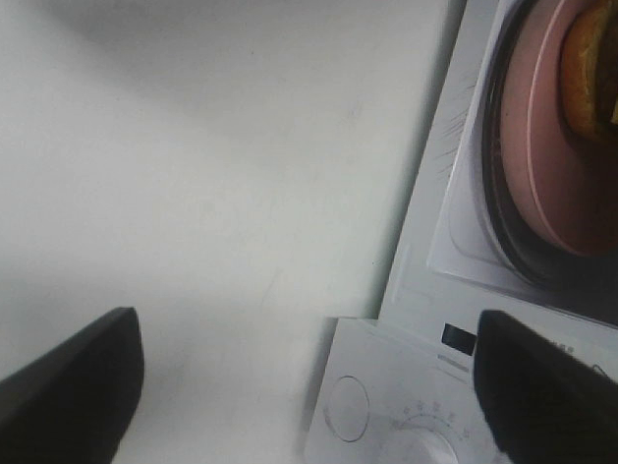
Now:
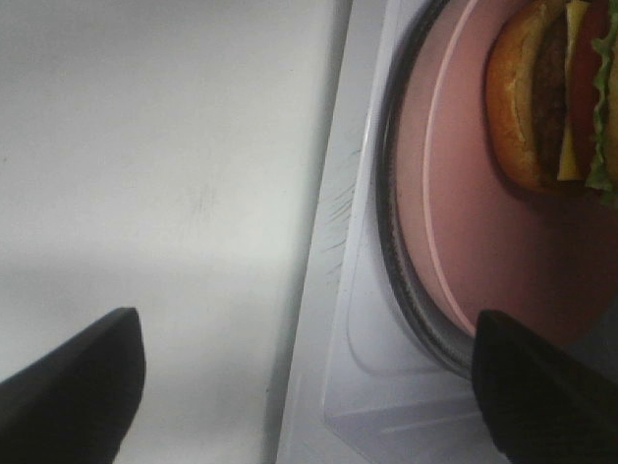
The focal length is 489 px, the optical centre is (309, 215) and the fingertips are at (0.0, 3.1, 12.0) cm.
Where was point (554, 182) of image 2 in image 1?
[605, 129]
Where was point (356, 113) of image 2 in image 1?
[473, 58]
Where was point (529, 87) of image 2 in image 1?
[595, 57]
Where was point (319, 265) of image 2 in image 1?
[431, 168]
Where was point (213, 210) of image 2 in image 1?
[359, 118]
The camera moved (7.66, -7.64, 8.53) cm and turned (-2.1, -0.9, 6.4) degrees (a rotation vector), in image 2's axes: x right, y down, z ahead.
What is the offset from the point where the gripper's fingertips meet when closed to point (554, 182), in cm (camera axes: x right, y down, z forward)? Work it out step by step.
Same point in image 1: (605, 129)
Lens distortion: small
Without the rotation = (605, 129) rotated by (2.1, 0.9, -6.4) degrees = (605, 76)
Parallax in y = 76 - 182 = -106 px
Pixels from centre = 76 - 215 = -139 px
Depth = (focal length * move down - pixels from centre * move ahead) / parallax = (489 * (-7.64) - (-139) * 8.53) / (-106) = (-3735.96 - (-1185.67)) / (-106) = -2550.29 / (-106) = 24.1 cm
Right of the camera ~ 11.9 cm
Down from the camera ~ -1.6 cm
Offset = (right, down, depth) - fingertips = (11.9, -1.6, 24.1) - (0.0, 3.1, 12.0) = (11.9, -4.7, 12.1) cm
If I closed now, would that point be between the fingertips? no
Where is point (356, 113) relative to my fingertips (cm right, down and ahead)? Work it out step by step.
Same point in image 1: (473, 58)
Lens distortion: small
Without the rotation = (473, 58) rotated by (2.1, 0.9, -6.4) degrees = (464, 19)
Parallax in x = 464 - 356 = 108 px
Pixels from centre = 464 - 309 = 155 px
Depth = (focal length * move right - pixels from centre * move ahead) / parallax = (489 * 7.66 - 155 * 8.53) / 108 = (3745.74 - 1322.15) / 108 = 2423.59 / 108 = 22.4 cm
Right of the camera = (x - centre x) * depth / focal length = (356 - 309) * 22.4 / 489 = 2.2 cm
Down from the camera = (y - centre y) * depth / focal length = (113 - 215) * 22.4 / 489 = -4.7 cm
Offset = (right, down, depth) - fingertips = (2.2, -4.7, 22.4) - (0.0, 3.1, 12.0) = (2.2, -7.8, 10.4) cm
If I closed now, would that point be between the fingertips? no
